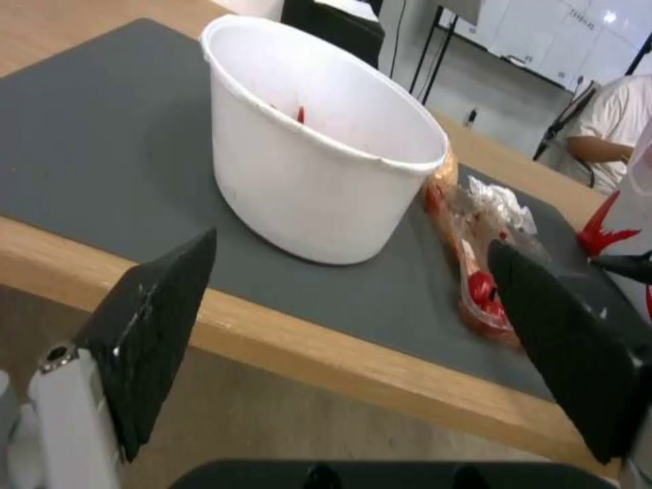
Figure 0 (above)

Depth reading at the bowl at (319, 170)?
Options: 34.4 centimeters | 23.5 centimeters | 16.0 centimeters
23.5 centimeters
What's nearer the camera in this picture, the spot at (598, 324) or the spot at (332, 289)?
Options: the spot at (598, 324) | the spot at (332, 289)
the spot at (598, 324)
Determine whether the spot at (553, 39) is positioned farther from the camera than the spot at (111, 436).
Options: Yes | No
Yes
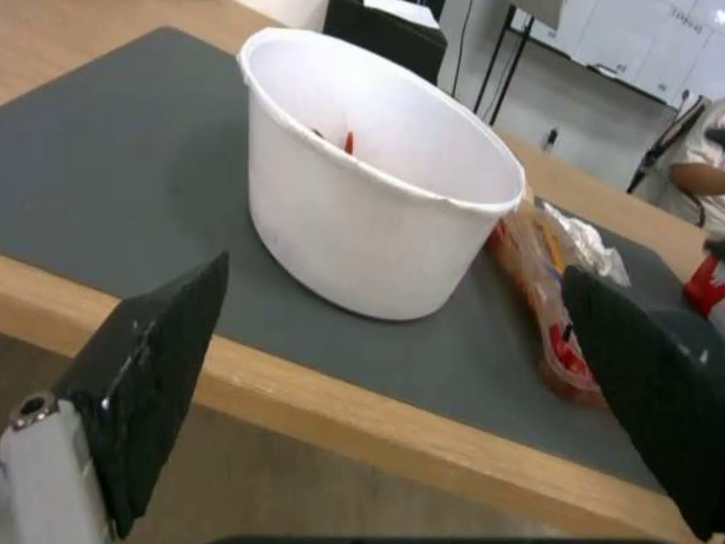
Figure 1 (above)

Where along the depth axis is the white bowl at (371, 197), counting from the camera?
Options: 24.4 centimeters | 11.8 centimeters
24.4 centimeters
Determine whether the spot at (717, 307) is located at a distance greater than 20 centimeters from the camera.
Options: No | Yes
Yes
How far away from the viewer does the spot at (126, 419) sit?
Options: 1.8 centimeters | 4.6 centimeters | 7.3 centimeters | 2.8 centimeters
7.3 centimeters
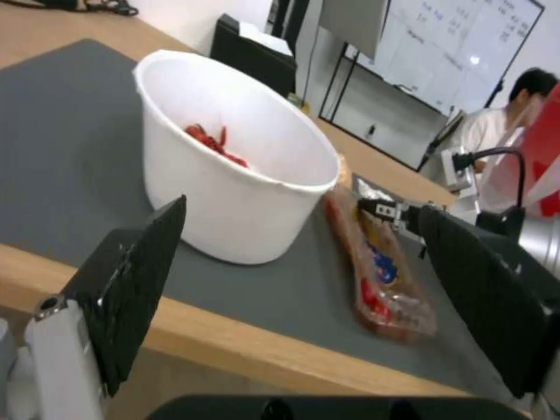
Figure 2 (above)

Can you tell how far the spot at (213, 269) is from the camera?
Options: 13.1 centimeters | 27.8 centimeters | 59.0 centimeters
27.8 centimeters
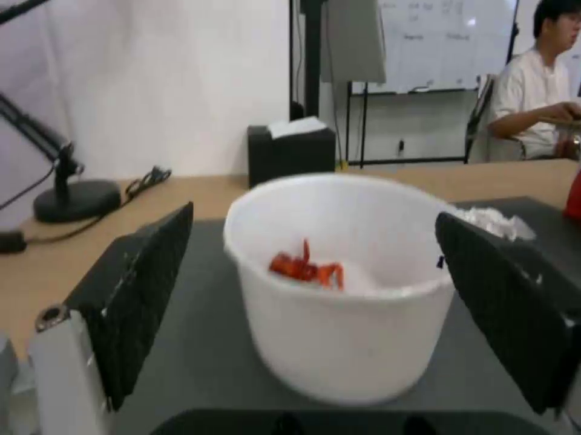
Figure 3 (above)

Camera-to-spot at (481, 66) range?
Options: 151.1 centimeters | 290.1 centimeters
290.1 centimeters
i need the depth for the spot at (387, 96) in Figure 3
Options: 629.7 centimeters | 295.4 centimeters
295.4 centimeters
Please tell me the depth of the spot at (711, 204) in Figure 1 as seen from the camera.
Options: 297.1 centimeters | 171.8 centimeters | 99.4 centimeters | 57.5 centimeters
171.8 centimeters
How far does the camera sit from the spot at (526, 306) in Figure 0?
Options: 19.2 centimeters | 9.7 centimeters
9.7 centimeters
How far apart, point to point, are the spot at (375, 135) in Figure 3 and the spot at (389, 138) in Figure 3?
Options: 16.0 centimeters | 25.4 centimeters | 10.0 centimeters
16.0 centimeters
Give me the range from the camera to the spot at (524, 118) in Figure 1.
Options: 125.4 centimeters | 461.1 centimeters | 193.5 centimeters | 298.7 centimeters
298.7 centimeters
